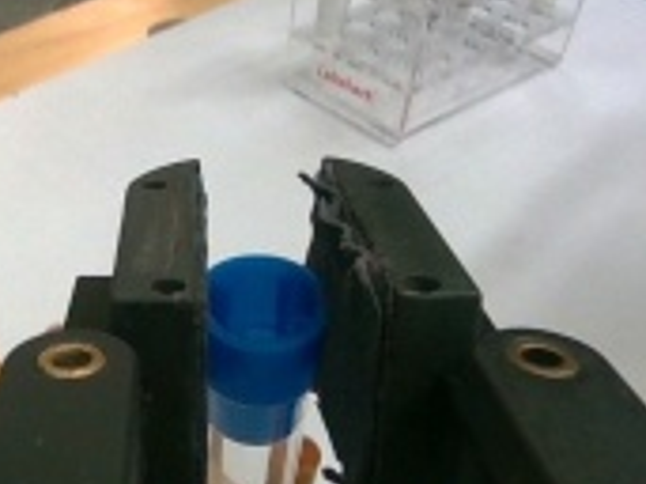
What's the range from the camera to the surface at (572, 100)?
47.6 centimetres

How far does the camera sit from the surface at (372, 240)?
8.3 centimetres

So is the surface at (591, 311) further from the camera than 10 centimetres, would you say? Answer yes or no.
yes

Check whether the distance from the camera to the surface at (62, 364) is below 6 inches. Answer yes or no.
yes

